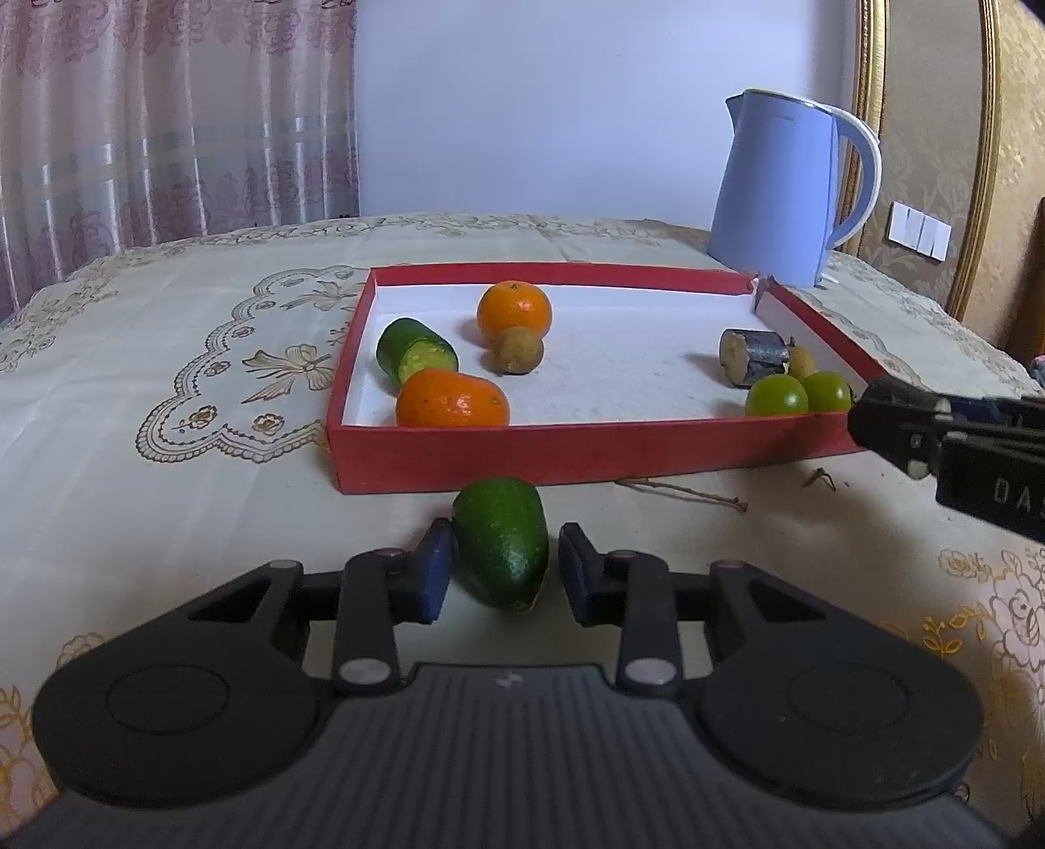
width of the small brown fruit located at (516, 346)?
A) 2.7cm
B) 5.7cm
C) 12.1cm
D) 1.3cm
A)
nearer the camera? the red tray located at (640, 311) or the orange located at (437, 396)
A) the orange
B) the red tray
A)
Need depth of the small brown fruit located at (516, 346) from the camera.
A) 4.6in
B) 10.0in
B)
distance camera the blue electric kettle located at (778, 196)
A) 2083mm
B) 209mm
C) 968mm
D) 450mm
D)
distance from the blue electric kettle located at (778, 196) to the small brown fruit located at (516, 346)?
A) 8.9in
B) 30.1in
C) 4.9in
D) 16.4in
D)
